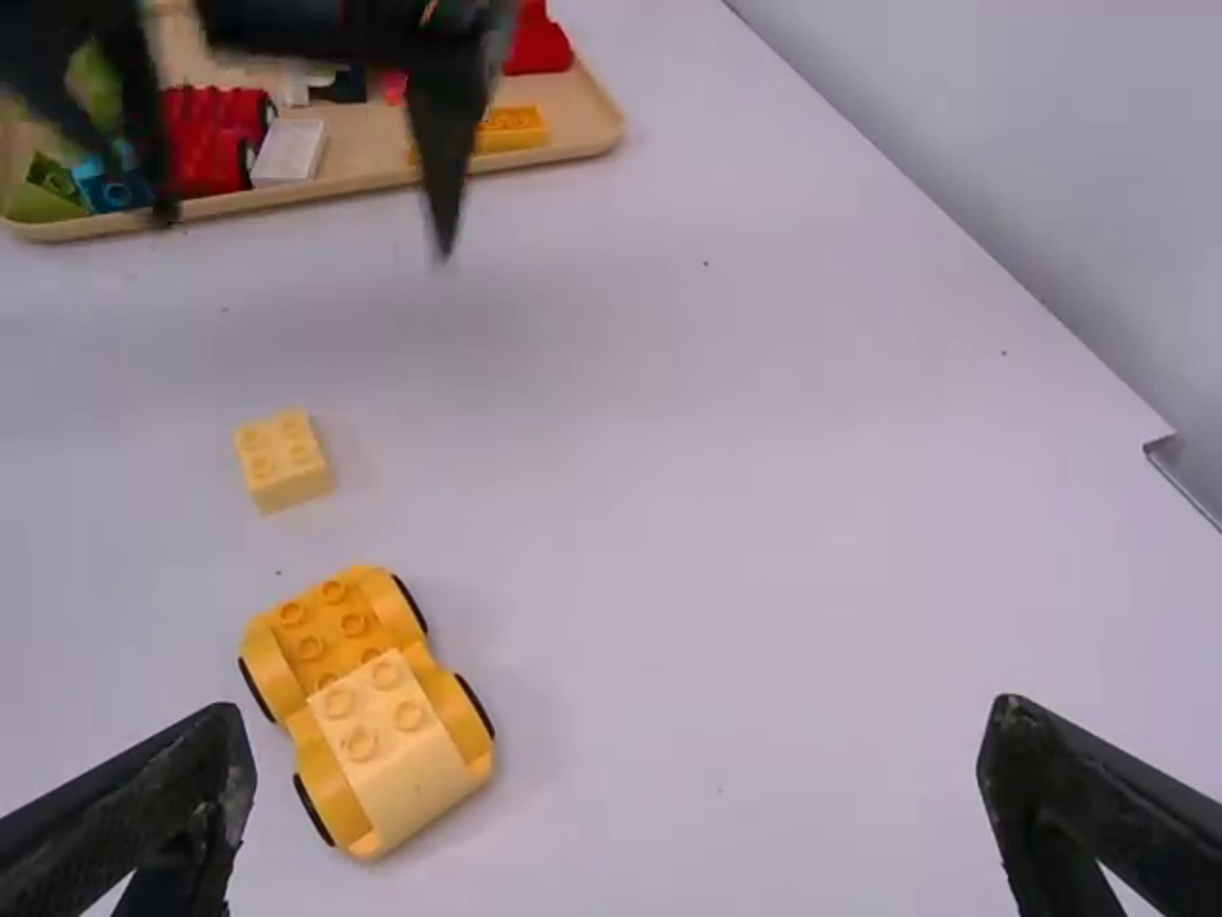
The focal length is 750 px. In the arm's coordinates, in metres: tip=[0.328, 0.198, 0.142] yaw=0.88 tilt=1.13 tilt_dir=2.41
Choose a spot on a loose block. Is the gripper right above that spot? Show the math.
Loose block: at (285, 461)
Spot straight below the gripper: below the image
Error right in the image ≈ -0.127 m
Error up in the image ≈ 0.165 m
Image right, in the arm's axes = (cos(yaw), sin(yaw)) = (cos(0.88), sin(0.88)) = (0.637, 0.771)
Image up, in the arm's axes = (-sin(yaw), cos(yaw)) = (-0.771, 0.637)
Move = error right × image right + error up × image up = -0.127 × (0.637, 0.771) + 0.165 × (-0.771, 0.637) = (-0.208, 0.007) m
Target = tip + move = (0.328, 0.198) + (-0.208, 0.007) = (0.120, 0.205) m
Length of the move = √((-0.208)² + 0.007²) = 0.208 m
Lined up (within 0.02 m)? 0.208 ≥ 0.02, so no
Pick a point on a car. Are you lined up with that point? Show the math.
Car: at (367, 709)
Spot straight below the gripper: below the image
Error right in the image ≈ -0.068 m
Error up in the image ≈ 0.054 m
Image right, in the arm's axes = (cos(yaw), sin(yaw)) = (cos(0.88), sin(0.88)) = (0.637, 0.771)
Image up, in the arm's axes = (-sin(yaw), cos(yaw)) = (-0.771, 0.637)
Move = error right × image right + error up × image up = -0.068 × (0.637, 0.771) + 0.054 × (-0.771, 0.637) = (-0.085, -0.018) m
Target = tip + move = (0.328, 0.198) + (-0.085, -0.018) = (0.243, 0.180) m
Length of the move = √((-0.085)² + (-0.018)²) = 0.087 m
Lined up (within 0.02 m)? 0.087 ≥ 0.02, so no
